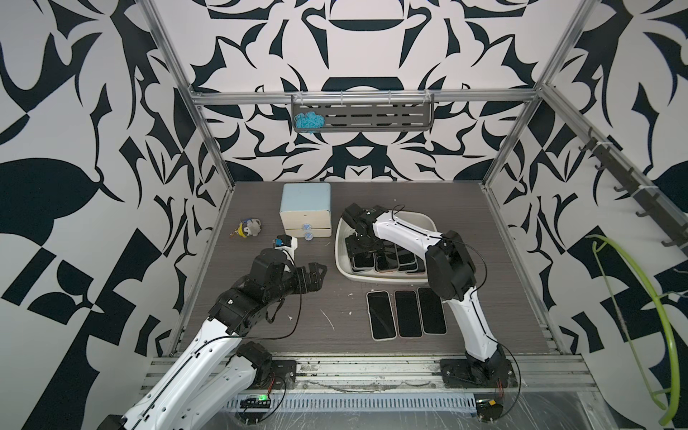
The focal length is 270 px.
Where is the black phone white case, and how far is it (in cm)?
(407, 309), 86.2 cm
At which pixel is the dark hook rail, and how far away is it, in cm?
(651, 203), 55.4 cm
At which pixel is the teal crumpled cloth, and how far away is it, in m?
(310, 120), 0.922 m
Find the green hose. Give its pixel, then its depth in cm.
(654, 393), 54.7 cm
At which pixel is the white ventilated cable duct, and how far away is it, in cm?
(353, 401), 71.7 cm
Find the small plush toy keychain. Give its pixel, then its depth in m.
(250, 226), 1.014 m
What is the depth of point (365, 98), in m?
0.933
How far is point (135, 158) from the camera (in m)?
0.722
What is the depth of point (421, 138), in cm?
110.0
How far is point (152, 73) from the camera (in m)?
0.783
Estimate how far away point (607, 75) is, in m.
0.699
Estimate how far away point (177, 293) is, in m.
0.905
